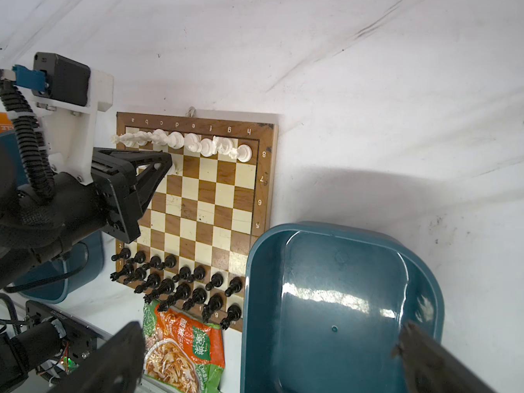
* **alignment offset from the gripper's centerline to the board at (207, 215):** 8 cm left, then 9 cm down
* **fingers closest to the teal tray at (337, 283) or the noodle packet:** The teal tray
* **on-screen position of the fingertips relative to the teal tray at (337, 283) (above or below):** Below
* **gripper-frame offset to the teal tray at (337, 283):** 8 cm right, then 13 cm down, then 15 cm forward
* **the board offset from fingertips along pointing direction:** 22 cm
